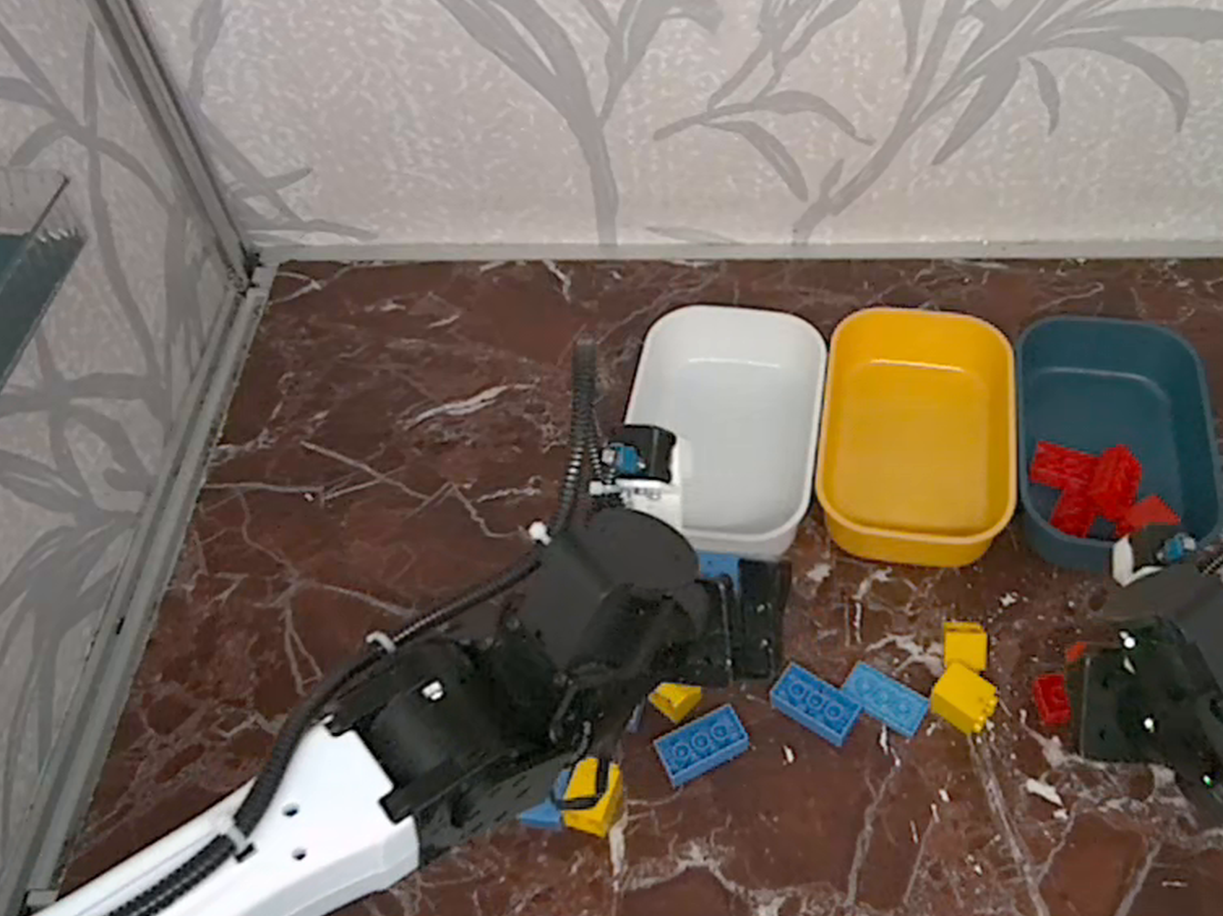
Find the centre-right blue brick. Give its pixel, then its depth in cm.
(870, 689), 93.0 cm
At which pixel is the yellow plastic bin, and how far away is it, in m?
(918, 412), 1.085 m
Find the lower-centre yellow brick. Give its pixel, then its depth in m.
(962, 693), 0.903 m
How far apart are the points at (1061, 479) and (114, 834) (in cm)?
77.9
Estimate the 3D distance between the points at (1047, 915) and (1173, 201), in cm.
72.5
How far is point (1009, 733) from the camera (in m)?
0.909
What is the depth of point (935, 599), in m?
0.981
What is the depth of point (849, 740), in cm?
89.9
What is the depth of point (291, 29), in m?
1.068
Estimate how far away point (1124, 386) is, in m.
1.116
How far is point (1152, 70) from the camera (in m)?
1.118
